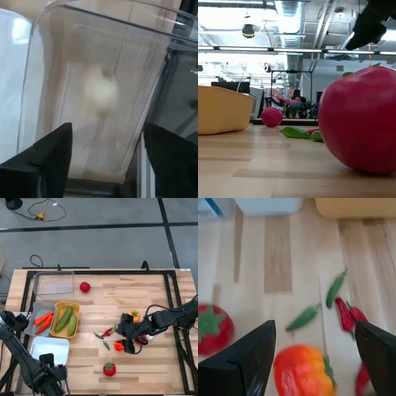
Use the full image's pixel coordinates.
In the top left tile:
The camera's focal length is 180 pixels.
### whats the distance to the blurred white garlic bulb seen at x=101, y=91 from the gripper fingers
A) 0.093 m B) 0.134 m
B)

